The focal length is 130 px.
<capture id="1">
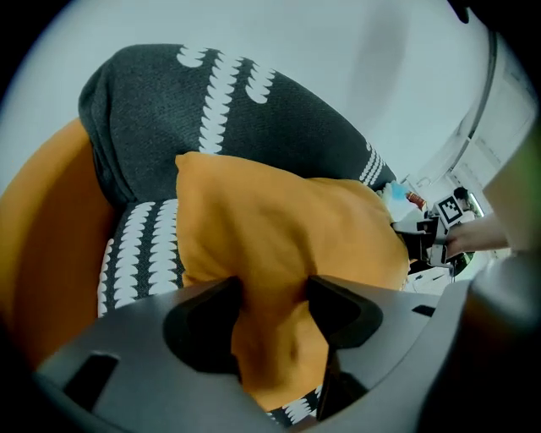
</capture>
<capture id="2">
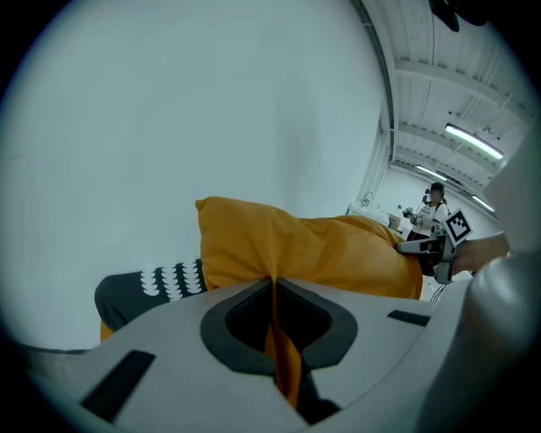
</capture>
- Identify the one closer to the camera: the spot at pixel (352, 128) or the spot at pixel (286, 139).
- the spot at pixel (286, 139)
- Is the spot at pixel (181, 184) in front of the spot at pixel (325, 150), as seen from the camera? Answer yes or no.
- yes
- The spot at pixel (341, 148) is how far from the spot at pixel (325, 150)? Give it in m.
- about 0.208 m
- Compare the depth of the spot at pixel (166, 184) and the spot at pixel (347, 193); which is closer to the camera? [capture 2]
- the spot at pixel (166, 184)
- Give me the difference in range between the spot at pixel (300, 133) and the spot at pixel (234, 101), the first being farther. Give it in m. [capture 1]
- about 0.086 m
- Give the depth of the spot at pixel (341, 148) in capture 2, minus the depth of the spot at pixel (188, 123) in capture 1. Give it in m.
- 0.543 m
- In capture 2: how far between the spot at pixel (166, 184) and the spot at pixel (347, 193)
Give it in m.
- about 1.333 m
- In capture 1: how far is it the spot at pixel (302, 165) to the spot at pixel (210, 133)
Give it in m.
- about 0.225 m
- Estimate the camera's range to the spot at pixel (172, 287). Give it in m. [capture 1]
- about 0.140 m
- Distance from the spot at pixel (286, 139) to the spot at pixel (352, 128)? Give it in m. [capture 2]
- about 0.675 m
